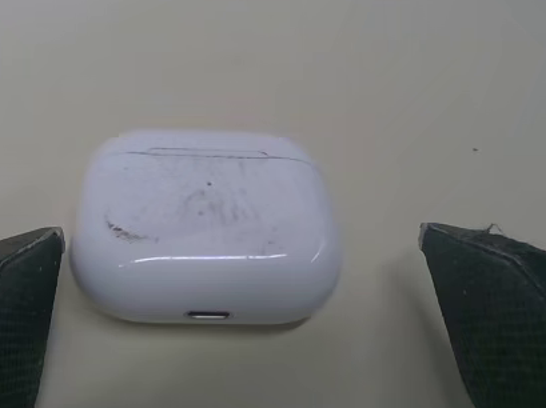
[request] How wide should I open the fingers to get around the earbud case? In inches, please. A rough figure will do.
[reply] 2 in
